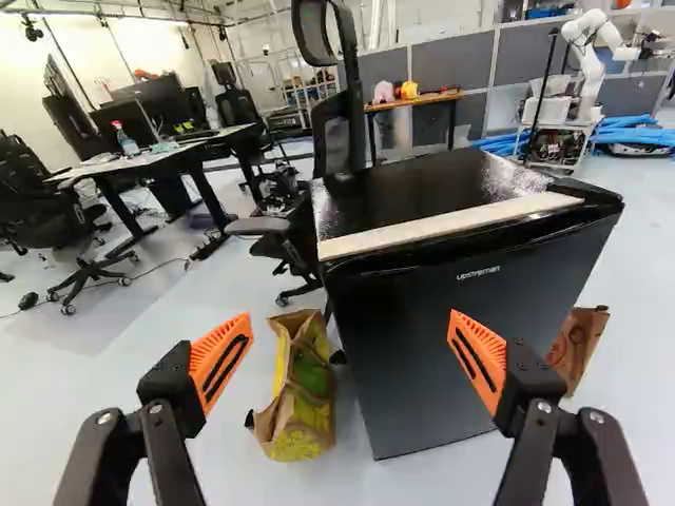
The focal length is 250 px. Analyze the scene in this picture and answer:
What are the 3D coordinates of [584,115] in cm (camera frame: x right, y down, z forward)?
(194.1, -123.2, 199.9)

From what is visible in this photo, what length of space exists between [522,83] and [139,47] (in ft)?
22.448

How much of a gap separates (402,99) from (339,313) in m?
2.768

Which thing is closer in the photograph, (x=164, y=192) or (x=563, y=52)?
(x=563, y=52)

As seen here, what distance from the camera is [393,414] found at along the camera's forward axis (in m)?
0.620

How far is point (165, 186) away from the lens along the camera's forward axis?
275.7 cm

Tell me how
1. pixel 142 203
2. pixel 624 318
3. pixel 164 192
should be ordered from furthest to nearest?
pixel 142 203
pixel 164 192
pixel 624 318

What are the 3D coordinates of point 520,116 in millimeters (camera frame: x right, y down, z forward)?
(1549, -1340, 2229)

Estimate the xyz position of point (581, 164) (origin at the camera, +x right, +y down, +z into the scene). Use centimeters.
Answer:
(217.1, -93.4, 228.9)

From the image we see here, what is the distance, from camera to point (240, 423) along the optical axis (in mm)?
947

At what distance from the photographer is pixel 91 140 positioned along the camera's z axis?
3391 millimetres

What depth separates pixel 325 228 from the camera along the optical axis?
0.437 meters

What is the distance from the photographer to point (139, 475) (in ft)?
2.779

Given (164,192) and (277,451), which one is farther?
(164,192)

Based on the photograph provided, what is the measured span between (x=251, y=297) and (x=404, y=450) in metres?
1.133

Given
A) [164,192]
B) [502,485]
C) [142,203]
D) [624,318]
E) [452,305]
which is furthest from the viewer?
[142,203]

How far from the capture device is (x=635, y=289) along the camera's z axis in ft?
3.756

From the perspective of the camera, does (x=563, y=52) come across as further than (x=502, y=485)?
Yes

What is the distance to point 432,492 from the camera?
711mm

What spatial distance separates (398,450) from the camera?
0.766 m

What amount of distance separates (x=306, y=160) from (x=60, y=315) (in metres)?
3.428

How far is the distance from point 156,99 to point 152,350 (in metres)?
1.620

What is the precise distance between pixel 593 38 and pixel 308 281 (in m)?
2.720
